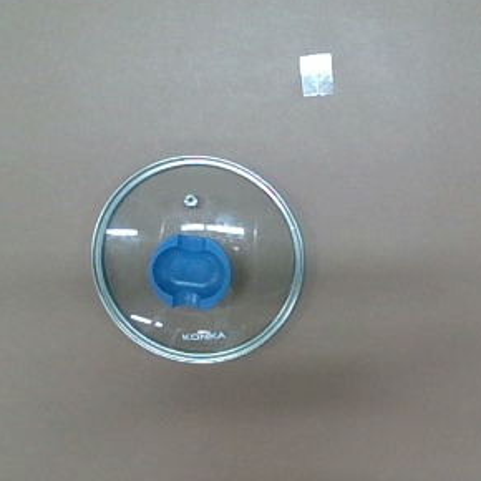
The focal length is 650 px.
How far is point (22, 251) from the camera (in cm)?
52.4
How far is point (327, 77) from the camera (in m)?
0.499
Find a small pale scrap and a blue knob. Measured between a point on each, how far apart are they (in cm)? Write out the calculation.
Small pale scrap: at (317, 70), depth ≈ 49.8 cm
Blue knob: at (188, 266), depth ≈ 47.3 cm
Offset across the image ≈ 18.1 cm
Depth offset = 49.8 - 47.3 = 2.5 cm
Distance = √(offset across the image² + depth offset²) = √(18.1² + 2.5²) = 18.3 cm
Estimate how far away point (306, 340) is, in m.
0.548
